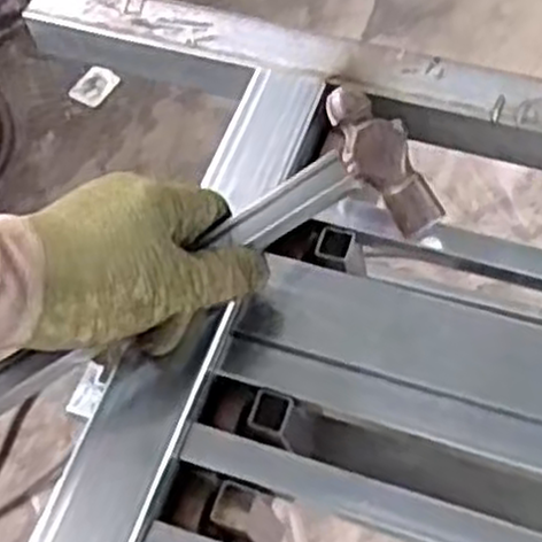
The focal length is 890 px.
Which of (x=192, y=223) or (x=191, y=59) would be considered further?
(x=191, y=59)

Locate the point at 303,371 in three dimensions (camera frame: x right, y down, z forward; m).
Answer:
(0.019, 0.056, 0.525)

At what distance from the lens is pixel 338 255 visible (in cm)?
56.8

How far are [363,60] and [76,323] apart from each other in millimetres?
279

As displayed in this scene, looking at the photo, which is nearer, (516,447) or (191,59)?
(516,447)

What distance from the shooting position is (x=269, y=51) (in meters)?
0.623

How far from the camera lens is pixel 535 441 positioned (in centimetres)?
49.0

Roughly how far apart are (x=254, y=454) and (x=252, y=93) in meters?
0.240

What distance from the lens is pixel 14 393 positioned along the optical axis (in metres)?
0.485

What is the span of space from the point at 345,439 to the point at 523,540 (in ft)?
0.495

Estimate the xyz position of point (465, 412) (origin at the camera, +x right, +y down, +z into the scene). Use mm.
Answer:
(107, 76, 499)

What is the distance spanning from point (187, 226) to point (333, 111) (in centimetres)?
11.4

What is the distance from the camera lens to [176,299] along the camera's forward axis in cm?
46.7

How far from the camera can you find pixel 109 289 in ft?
1.483

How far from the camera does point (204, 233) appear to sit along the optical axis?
1.650ft

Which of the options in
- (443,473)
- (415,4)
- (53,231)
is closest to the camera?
(53,231)

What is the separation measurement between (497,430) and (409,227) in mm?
122

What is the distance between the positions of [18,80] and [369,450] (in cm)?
139.6

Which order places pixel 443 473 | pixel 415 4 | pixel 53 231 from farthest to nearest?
pixel 415 4 > pixel 443 473 > pixel 53 231

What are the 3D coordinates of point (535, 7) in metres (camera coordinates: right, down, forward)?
(0.536, -0.531, 1.719)

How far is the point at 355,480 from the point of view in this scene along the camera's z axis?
0.494 m

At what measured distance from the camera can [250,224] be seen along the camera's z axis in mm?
511
